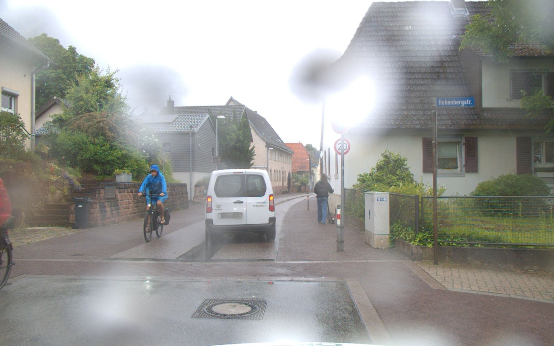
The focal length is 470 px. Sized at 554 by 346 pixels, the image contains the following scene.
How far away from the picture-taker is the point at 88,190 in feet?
59.1

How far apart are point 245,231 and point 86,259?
12.9 ft

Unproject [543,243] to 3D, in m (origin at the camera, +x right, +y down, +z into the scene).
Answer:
(4.36, 1.16, 7.76)

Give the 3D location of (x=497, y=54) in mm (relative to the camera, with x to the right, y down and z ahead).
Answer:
(6677, -3412, 14396)

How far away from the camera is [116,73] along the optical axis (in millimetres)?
26706

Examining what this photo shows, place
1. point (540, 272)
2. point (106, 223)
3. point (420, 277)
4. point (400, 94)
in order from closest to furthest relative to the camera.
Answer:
point (420, 277) → point (540, 272) → point (106, 223) → point (400, 94)

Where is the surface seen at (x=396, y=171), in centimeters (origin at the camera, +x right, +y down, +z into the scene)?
(430, 4, 1747)

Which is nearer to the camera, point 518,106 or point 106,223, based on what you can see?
point 106,223

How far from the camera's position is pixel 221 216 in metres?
11.1

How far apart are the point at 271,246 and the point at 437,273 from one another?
4738 millimetres

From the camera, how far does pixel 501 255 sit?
7831 millimetres

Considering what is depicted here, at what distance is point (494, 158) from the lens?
57.5 feet

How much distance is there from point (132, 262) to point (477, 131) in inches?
542

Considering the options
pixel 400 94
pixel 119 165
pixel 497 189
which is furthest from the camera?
pixel 119 165

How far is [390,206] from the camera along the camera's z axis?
31.6 feet

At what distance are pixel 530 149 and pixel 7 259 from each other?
56.7ft

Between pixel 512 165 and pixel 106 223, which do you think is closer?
pixel 106 223

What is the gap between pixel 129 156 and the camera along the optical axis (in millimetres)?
20598

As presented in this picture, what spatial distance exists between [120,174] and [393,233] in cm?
1295

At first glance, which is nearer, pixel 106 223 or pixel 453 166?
pixel 106 223

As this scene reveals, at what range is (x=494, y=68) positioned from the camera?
1800 centimetres

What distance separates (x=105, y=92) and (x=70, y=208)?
13266 millimetres

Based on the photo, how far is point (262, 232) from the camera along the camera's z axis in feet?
37.1
